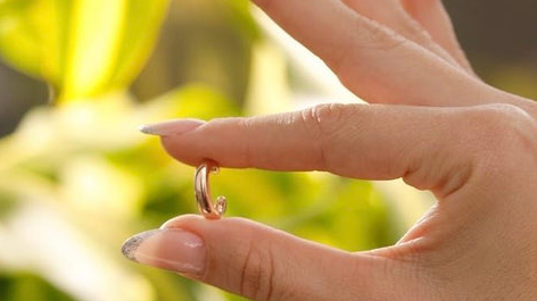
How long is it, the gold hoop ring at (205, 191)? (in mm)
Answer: 14
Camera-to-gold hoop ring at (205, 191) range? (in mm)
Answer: 390
